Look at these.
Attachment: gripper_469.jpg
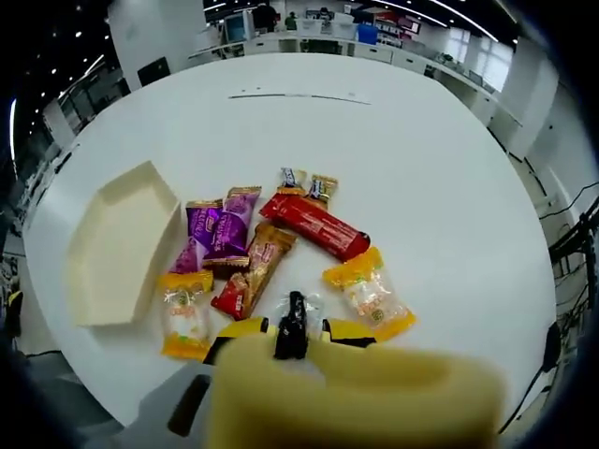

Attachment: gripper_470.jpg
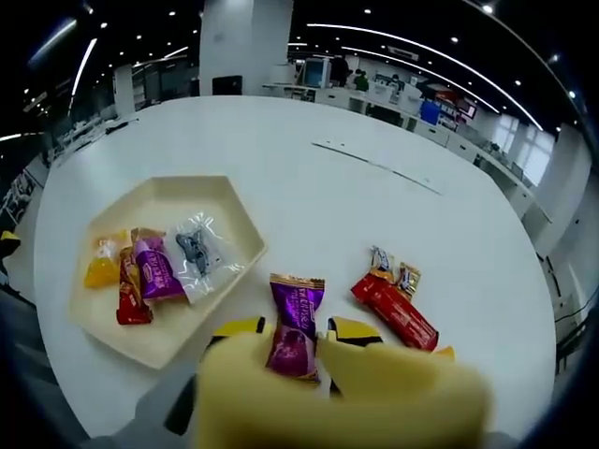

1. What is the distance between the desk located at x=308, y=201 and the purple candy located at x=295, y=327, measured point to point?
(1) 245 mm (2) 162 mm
(2) 162 mm
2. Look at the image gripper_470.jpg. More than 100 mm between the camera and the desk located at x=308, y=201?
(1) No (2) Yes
(2) Yes
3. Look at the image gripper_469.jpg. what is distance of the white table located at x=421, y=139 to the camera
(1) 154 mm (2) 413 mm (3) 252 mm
(3) 252 mm
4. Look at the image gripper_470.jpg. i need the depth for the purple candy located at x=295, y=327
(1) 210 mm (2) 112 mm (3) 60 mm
(2) 112 mm
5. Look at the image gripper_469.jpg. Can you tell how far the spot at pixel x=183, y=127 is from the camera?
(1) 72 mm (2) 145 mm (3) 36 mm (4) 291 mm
(4) 291 mm
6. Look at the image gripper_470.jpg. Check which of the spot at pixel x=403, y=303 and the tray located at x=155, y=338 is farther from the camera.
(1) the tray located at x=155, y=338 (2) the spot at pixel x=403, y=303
(2) the spot at pixel x=403, y=303
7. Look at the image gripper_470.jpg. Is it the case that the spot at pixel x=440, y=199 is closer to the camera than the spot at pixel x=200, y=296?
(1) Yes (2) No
(2) No
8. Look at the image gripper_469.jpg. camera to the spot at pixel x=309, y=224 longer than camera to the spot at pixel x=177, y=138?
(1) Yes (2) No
(2) No
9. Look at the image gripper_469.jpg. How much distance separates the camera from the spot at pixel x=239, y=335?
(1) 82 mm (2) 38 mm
(1) 82 mm
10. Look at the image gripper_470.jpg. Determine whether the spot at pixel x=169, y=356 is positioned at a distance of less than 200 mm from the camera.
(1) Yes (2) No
(1) Yes
